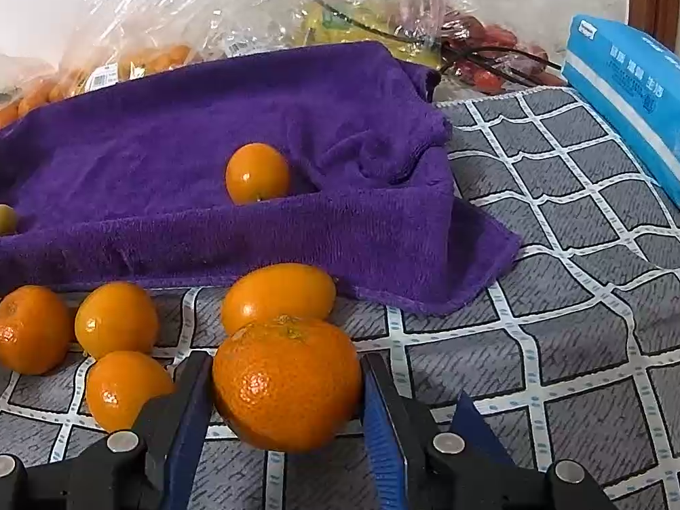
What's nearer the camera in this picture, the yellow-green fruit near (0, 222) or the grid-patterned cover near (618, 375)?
The grid-patterned cover.
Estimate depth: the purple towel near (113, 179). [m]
~0.26 m.
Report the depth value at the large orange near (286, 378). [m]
~0.10 m.
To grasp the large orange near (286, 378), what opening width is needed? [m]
~0.04 m.
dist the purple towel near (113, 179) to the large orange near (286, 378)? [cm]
~22 cm.
